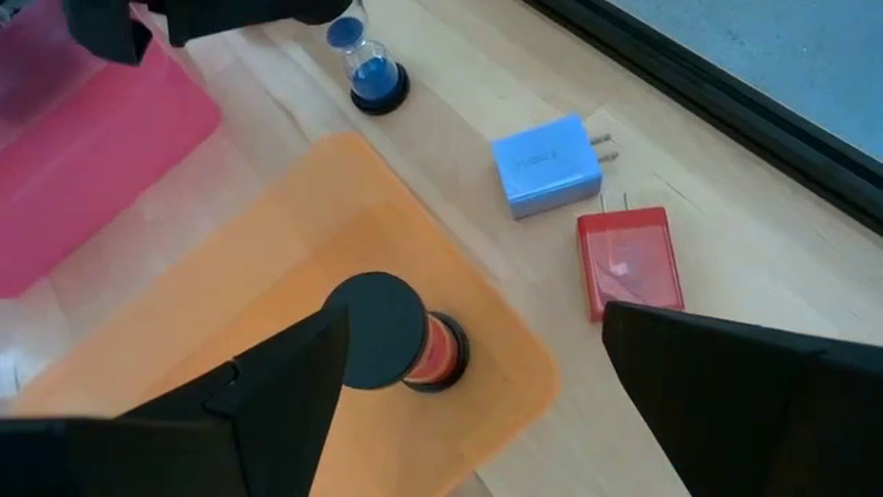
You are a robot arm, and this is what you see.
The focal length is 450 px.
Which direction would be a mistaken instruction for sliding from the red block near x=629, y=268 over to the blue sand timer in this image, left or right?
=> right
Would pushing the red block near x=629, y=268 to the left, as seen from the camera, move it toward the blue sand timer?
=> yes
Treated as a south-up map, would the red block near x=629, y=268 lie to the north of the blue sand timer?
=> yes
